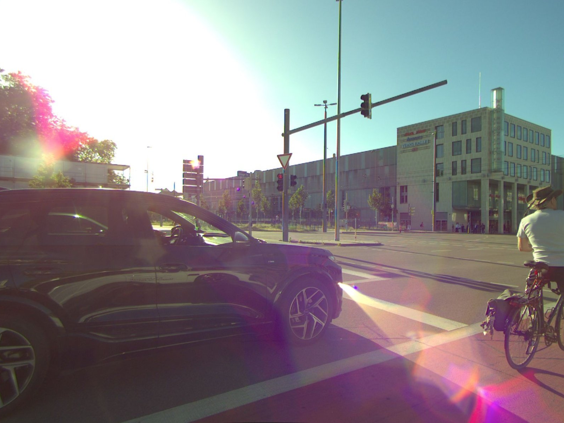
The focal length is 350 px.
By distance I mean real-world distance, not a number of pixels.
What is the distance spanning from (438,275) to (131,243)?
776cm

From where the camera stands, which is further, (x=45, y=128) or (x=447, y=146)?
(x=447, y=146)

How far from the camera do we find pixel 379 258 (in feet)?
38.3

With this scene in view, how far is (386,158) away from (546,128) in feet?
111

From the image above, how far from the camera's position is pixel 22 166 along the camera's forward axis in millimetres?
39905

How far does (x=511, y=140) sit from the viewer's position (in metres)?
67.4

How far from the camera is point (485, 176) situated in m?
61.9

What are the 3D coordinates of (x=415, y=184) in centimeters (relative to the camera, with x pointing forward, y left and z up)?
(7139, -2686, 515)

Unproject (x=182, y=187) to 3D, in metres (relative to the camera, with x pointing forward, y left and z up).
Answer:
(32.28, 9.40, 2.22)

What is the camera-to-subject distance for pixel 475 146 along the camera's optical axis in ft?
206

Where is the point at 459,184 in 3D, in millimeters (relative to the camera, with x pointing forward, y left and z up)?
(64679, -32363, 4677)

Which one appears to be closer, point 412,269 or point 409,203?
point 412,269

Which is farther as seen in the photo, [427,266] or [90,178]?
[90,178]

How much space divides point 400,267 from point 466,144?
2496 inches

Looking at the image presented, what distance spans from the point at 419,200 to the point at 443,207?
488cm

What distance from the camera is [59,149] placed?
159 ft

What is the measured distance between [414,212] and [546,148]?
3257 centimetres

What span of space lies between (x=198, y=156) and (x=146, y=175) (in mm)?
13008

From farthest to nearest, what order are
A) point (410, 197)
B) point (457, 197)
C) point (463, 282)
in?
1. point (410, 197)
2. point (457, 197)
3. point (463, 282)

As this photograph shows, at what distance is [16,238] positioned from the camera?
2.63m

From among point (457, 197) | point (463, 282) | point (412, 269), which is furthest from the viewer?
point (457, 197)

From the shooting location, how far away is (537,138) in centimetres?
7366

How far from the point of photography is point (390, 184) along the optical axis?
7618 centimetres
